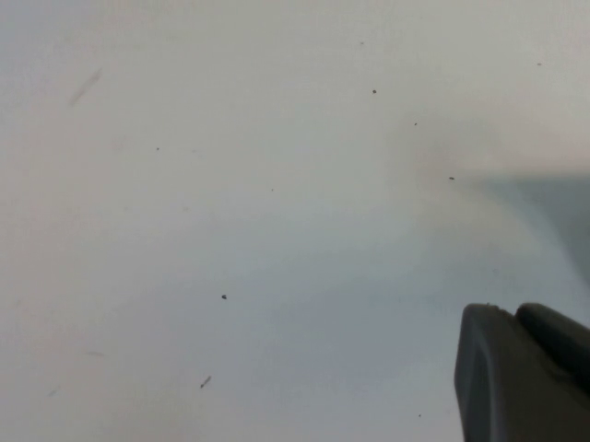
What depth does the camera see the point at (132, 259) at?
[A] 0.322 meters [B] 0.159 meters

[A]

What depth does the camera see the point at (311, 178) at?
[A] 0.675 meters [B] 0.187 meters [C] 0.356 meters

[C]

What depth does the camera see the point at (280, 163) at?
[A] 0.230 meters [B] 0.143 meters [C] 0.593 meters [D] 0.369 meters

[D]

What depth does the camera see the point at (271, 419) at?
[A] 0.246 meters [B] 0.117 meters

[A]

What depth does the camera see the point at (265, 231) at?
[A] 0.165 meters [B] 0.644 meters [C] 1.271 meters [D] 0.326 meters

[D]

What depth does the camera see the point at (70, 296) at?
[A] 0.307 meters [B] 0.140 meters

[A]

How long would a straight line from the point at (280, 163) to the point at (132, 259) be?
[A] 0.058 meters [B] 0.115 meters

[B]

